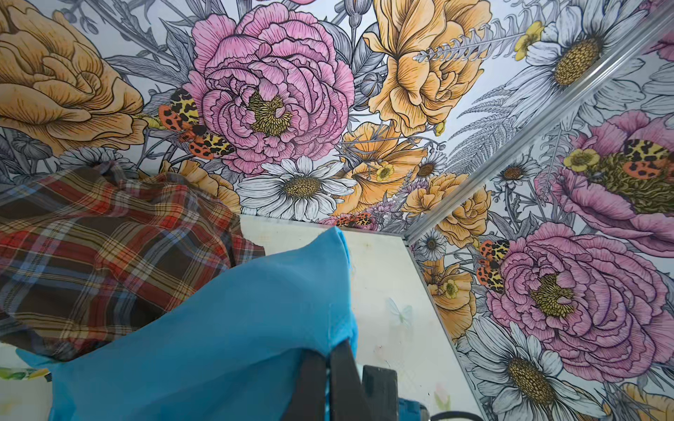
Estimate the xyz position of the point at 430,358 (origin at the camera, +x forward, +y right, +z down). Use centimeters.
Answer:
(68.5, 29.4, 42.2)

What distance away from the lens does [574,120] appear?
0.632 meters

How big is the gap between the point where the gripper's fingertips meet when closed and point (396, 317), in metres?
0.714

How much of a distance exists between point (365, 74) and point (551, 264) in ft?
2.208

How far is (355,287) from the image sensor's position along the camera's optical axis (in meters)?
0.715

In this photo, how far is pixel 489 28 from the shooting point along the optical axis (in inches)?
18.89

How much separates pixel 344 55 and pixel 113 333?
547 millimetres

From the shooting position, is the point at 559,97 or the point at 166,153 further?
the point at 559,97

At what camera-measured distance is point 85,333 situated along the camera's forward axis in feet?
0.937

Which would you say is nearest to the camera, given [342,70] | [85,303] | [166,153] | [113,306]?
[85,303]

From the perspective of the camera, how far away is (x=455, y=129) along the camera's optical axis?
0.657 m

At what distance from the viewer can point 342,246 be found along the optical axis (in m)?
0.133

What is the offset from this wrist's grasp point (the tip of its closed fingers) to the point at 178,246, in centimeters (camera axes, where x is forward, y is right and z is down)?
(29.2, -24.5, 1.6)

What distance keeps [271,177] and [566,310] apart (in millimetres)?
821

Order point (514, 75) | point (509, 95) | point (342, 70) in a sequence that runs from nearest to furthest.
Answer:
point (342, 70) < point (514, 75) < point (509, 95)

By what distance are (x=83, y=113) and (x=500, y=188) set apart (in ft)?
3.480

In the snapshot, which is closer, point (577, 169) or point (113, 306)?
point (113, 306)

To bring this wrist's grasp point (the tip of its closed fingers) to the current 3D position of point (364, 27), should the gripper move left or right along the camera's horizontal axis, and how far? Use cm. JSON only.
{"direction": "right", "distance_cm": 6.6}

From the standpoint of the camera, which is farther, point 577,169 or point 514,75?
point 577,169

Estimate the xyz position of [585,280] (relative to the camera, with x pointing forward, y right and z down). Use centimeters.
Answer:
(57.6, 62.6, 17.7)

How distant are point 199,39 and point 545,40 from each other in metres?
0.713

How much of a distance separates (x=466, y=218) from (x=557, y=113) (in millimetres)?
369

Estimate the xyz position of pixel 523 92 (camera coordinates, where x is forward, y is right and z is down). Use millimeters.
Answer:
(614, 506, -268)

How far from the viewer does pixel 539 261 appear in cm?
65.6

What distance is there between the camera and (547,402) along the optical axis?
0.606m

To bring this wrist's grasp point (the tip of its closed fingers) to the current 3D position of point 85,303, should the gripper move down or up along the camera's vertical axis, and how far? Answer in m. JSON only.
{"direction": "down", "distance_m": 0.072}

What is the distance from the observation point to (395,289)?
0.788 metres
